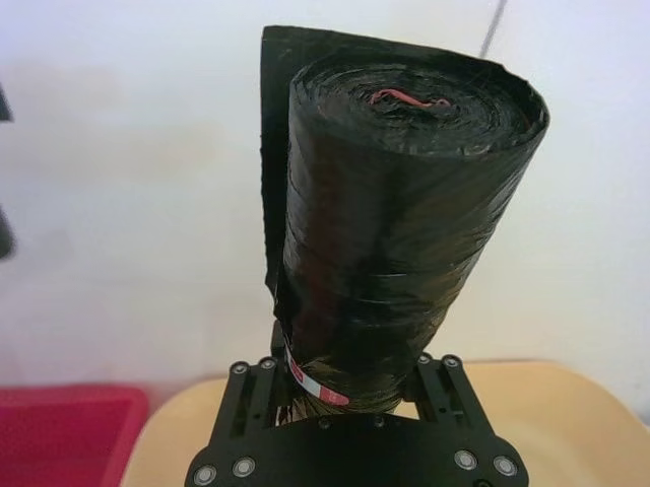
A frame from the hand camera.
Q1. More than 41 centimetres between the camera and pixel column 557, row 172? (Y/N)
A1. N

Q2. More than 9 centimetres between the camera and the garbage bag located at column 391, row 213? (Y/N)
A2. N

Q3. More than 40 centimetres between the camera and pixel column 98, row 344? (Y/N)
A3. N

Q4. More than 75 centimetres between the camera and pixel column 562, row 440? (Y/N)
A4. N

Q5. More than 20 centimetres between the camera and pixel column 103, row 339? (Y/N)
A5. Y

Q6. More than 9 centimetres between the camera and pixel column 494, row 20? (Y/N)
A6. Y

